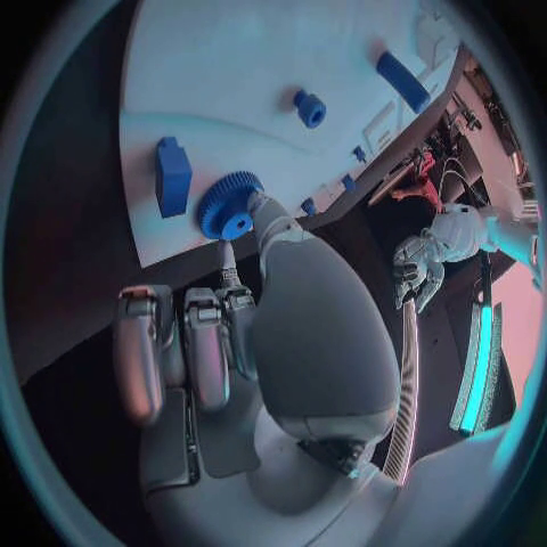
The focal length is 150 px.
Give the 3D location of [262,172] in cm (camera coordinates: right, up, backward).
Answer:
(-0.6, 6.8, -12.0)

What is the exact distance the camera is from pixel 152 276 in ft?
0.477

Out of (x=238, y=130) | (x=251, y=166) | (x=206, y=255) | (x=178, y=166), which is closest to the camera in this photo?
(x=178, y=166)

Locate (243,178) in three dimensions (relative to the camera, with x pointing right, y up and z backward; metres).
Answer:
(-0.019, 0.056, -0.104)

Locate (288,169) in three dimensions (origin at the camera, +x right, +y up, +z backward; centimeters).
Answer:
(1.9, 8.1, -13.7)

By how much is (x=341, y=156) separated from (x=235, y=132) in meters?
0.165

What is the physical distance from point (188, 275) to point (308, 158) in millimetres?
202

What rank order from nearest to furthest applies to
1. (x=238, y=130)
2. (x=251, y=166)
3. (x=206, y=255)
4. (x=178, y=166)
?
(x=178, y=166)
(x=238, y=130)
(x=251, y=166)
(x=206, y=255)

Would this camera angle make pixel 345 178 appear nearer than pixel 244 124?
No

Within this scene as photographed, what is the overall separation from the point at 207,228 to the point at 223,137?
62mm

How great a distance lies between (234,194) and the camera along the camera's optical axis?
106 millimetres

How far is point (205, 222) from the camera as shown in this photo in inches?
4.38

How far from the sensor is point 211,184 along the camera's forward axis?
0.319ft

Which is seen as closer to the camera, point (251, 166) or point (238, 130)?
point (238, 130)

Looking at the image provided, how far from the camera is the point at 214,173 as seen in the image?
0.299 ft

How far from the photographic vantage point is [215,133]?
0.219 ft

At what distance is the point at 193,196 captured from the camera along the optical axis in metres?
0.095

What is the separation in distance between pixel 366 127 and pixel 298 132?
0.123 meters

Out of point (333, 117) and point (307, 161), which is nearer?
point (333, 117)

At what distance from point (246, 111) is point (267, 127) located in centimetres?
1.9

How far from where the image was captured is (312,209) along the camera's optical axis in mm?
237

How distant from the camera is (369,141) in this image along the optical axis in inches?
6.14

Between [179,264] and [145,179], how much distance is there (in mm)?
124
